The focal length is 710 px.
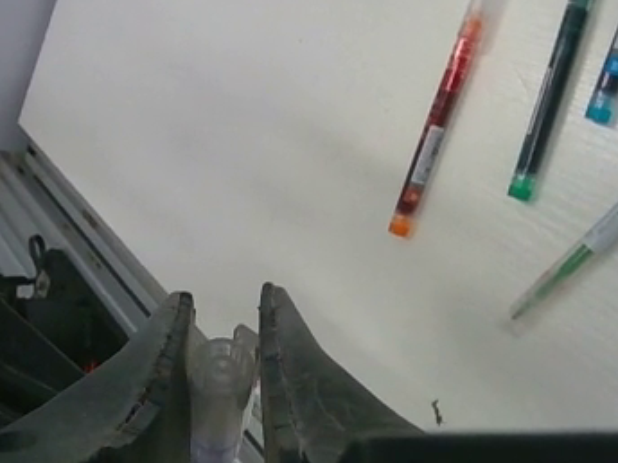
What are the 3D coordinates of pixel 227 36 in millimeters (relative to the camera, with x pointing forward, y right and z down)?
(491, -58, -137)

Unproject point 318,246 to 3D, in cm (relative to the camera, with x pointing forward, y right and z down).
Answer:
(40.7, 0.5, 0.9)

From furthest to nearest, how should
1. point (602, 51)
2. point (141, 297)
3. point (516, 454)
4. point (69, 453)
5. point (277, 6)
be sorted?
1. point (141, 297)
2. point (277, 6)
3. point (602, 51)
4. point (69, 453)
5. point (516, 454)

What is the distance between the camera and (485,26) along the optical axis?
34.5cm

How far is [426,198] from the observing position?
35.9 cm

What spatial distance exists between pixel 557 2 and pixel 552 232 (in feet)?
0.338

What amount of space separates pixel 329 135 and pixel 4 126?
0.477 m

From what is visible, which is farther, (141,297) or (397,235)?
(141,297)

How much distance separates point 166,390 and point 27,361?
0.350ft

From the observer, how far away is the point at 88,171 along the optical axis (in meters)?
0.609

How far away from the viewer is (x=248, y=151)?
460 millimetres

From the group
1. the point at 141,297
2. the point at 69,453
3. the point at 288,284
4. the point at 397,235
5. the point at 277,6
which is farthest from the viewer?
the point at 141,297

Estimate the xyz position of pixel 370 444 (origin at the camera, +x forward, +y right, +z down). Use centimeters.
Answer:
(3.7, 0.3, 1.1)

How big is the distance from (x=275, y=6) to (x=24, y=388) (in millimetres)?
339

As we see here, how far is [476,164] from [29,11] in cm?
54.9

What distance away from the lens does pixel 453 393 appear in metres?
0.337

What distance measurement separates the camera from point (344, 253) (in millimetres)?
394

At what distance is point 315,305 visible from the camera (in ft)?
1.324

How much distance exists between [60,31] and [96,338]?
0.325m

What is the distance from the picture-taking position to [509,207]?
1.073 feet

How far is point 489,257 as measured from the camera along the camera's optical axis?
0.332m

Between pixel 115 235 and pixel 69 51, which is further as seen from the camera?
pixel 69 51

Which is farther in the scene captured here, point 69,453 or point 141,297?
point 141,297
